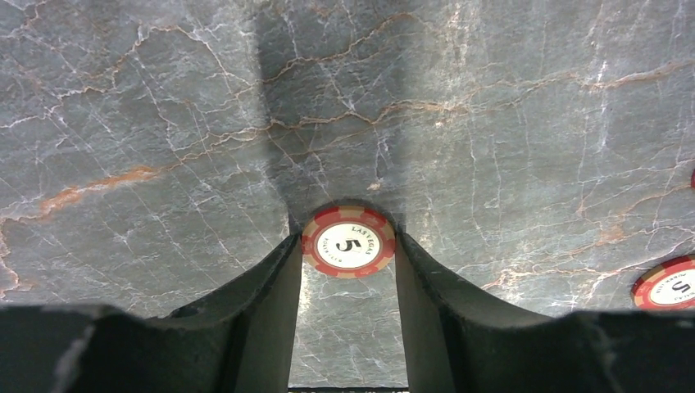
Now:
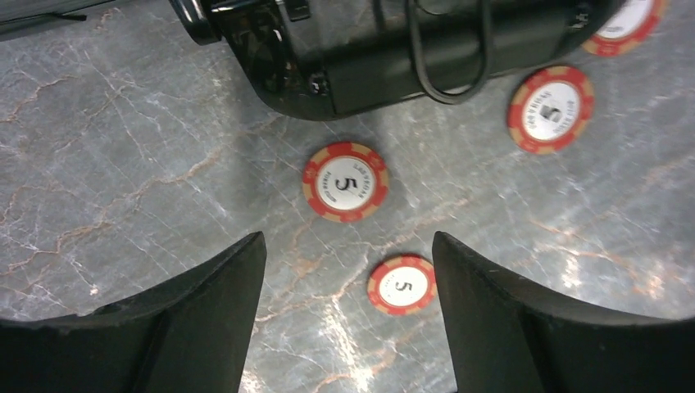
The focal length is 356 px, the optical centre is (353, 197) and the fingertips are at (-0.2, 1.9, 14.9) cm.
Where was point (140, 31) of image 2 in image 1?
out of view
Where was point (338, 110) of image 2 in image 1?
out of view
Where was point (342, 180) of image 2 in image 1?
out of view
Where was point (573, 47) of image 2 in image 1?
out of view
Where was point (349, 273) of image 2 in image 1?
[643, 257]
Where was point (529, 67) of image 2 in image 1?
out of view
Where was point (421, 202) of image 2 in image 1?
out of view
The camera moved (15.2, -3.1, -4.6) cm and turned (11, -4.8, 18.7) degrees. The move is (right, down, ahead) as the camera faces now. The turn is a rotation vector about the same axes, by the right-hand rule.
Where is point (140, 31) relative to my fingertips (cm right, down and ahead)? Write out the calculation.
In image 1: out of view, so can't triangulate
Depth ~ 13.2 cm
Right of the camera ~ -8.0 cm
Down from the camera ~ -6.3 cm
From the fingertips = (right, down, depth) - fingertips = (-8.0, -6.3, 13.2) - (-0.2, 1.9, 14.9) = (-7.8, -8.2, -1.7) cm
Between the fingers? no
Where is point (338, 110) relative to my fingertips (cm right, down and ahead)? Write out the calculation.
In image 1: out of view, so can't triangulate
Depth ~ 13.6 cm
Right of the camera = (x - centre x) * depth / focal length = (338 - 353) * 13.6 / 356 = -0.6 cm
Down from the camera = (y - centre y) * depth / focal length = (110 - 197) * 13.6 / 356 = -3.3 cm
From the fingertips = (right, down, depth) - fingertips = (-0.6, -3.3, 13.6) - (-0.2, 1.9, 14.9) = (-0.4, -5.2, -1.3) cm
Between the fingers? no
